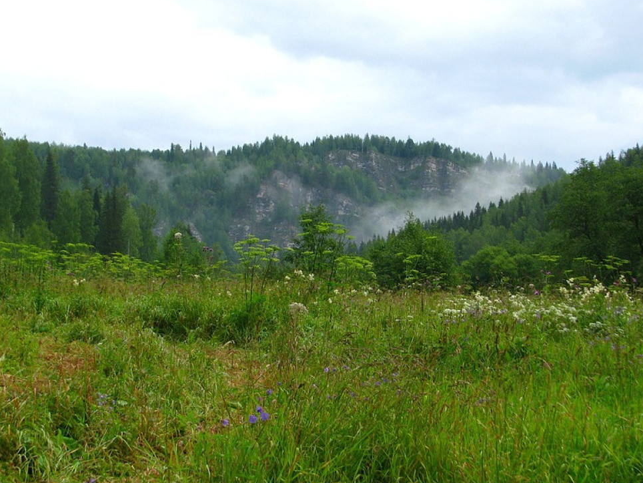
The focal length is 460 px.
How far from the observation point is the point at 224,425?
8.58 ft

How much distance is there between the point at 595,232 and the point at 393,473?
164ft

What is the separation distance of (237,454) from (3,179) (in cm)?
6506

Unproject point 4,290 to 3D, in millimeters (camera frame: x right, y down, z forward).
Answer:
(-4441, 692, 6169)

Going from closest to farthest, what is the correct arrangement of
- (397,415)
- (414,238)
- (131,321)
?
(397,415)
(131,321)
(414,238)

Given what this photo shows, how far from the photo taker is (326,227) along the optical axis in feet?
38.0

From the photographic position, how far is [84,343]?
465cm

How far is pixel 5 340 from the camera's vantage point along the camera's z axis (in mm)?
4101

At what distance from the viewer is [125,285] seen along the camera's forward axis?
799cm

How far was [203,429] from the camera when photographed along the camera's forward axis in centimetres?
293

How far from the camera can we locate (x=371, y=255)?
173ft

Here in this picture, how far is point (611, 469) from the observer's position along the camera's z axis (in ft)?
7.64

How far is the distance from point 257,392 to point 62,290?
5070mm

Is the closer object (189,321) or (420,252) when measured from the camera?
(189,321)

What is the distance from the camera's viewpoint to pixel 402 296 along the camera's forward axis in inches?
316

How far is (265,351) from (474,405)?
252 centimetres

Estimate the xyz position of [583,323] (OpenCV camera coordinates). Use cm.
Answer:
(327, 102, 596)

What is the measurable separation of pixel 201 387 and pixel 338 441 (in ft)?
4.86

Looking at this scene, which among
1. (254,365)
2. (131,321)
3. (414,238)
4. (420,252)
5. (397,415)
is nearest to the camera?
(397,415)

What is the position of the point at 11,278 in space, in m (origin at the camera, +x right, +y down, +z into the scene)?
(-4.65, 0.56, 6.60)

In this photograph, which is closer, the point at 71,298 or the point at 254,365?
the point at 254,365

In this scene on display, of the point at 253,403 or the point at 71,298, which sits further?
the point at 71,298

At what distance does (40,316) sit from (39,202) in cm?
6569
